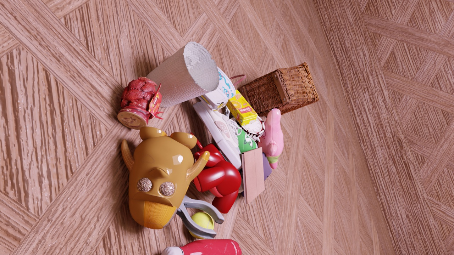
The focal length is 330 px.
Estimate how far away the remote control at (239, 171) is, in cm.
100.0
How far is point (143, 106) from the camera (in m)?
0.716
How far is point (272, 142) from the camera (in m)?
1.155
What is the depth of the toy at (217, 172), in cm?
86.9
